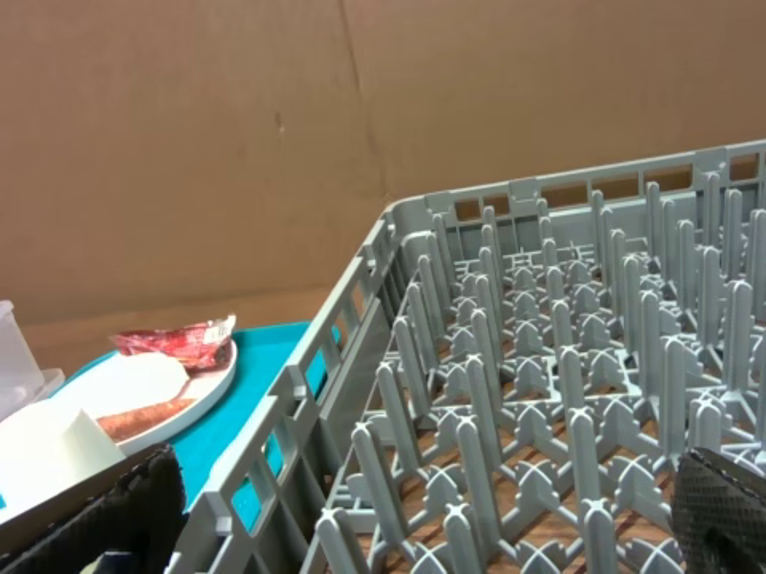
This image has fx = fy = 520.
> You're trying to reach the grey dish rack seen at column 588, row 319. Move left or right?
It's right for the grey dish rack seen at column 588, row 319.
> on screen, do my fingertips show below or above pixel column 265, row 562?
The fingertips appear above pixel column 265, row 562 in the picture.
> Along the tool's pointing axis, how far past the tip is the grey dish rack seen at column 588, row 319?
About 298 mm.
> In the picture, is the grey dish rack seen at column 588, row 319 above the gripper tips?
Yes.
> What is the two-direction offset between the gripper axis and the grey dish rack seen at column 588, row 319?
To center the grey dish rack seen at column 588, row 319 on the tool axis, the gripper moves 129 mm right and 128 mm down.
